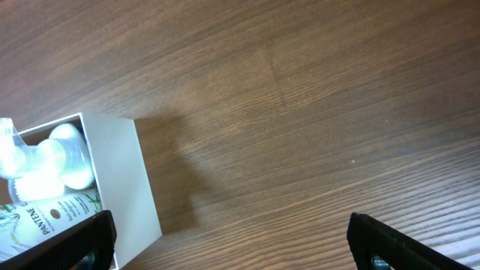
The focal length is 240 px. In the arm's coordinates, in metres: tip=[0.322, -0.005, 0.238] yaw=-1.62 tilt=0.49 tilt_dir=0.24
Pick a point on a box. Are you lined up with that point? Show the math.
Box: pixel (109, 131)
Going straight down, the gripper lands at: (266, 166)
Offset right in the image ≈ -0.200 m
Offset up in the image ≈ 0.046 m
Image right, in the arm's axes = (cos(yaw), sin(yaw)) = (cos(-1.62), sin(-1.62)) = (-0.049, -0.999)
Image up, in the arm's axes = (-sin(yaw), cos(yaw)) = (0.999, -0.049)
Move = offset right × image right + offset up × image up = -0.200 × (-0.049, -0.999) + 0.046 × (0.999, -0.049) = (0.056, 0.198) m
Goal = tip + move = (0.322, -0.005) + (0.056, 0.198) = (0.378, 0.193) m
Distance to move = √(0.056² + 0.198²) = 0.206 m
Lined up (within 0.02 m)? 0.206 ≥ 0.02, so no
